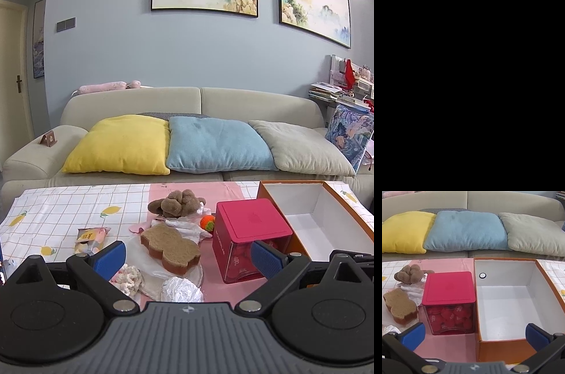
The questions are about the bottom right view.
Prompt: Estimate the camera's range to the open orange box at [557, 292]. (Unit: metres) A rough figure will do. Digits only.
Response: 0.37

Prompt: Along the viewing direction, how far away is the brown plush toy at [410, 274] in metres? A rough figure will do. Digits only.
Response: 0.46

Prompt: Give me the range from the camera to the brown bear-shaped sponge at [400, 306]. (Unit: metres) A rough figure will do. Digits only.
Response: 0.41

